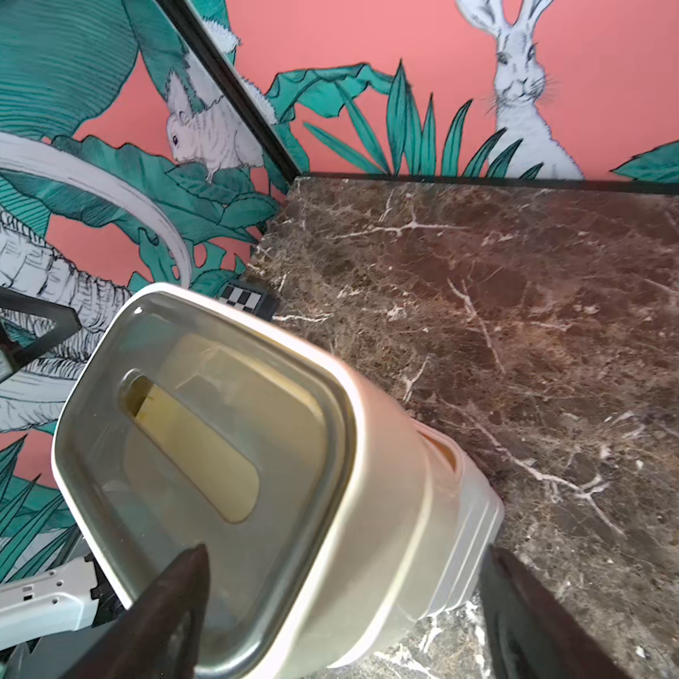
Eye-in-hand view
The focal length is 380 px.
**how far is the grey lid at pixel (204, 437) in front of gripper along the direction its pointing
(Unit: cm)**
7.4 centimeters

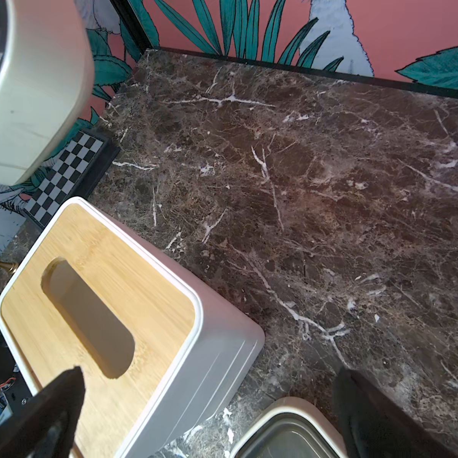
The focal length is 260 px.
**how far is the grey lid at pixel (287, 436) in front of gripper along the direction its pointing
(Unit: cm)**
8.6 centimeters

